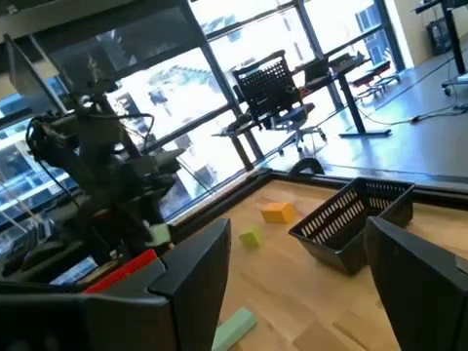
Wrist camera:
Is the gripper going to be short of the black bin at (355,223) even after moving 0.5 m in the direction it points?
Answer:
nope
In which lateral direction, left or right, does the black bin at (355,223) sit relative to the gripper?
Answer:
right
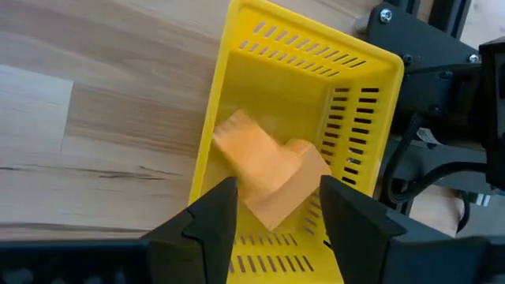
In which lateral direction, left or right, does the yellow bin at (236,102) sit relative to the gripper?
Answer:
left
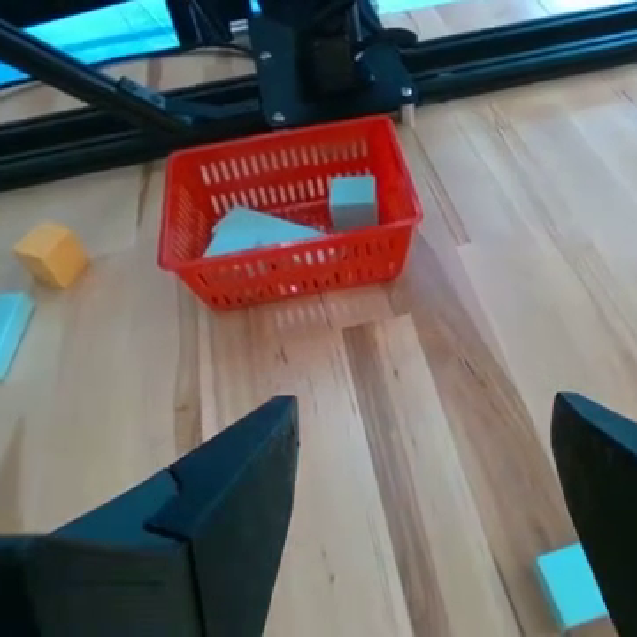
In which lateral direction, left or right, does the small teal block at (570,584) sit relative to the gripper?
Answer:
right
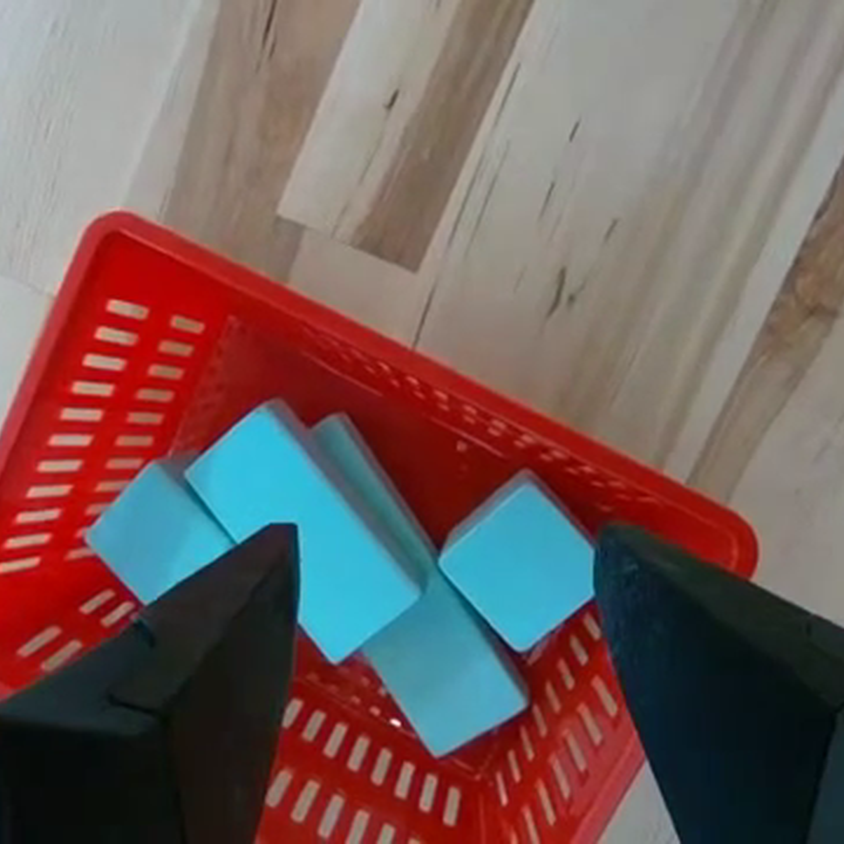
In which lateral direction, left or right, does the red bin at (55,507) sit relative to the gripper?
Answer:
left
